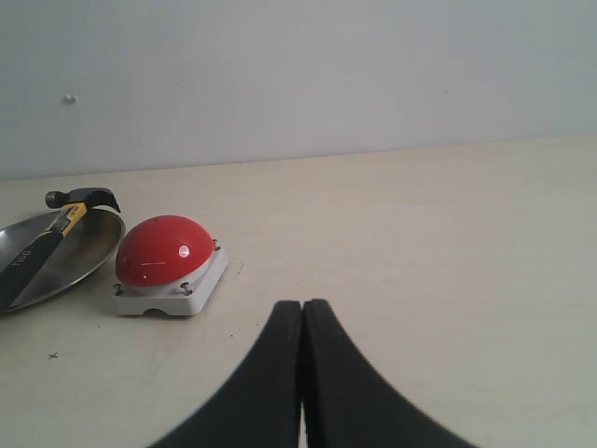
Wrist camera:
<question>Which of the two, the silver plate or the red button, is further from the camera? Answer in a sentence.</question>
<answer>The silver plate sits farther back.</answer>
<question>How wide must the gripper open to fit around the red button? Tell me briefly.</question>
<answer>About 8.8 centimetres, judging by the image.</answer>
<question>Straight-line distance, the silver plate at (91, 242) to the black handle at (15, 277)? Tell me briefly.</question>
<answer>Estimated: 11.0 centimetres.</answer>
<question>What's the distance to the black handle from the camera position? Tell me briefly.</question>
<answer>Roughly 45.8 centimetres.</answer>
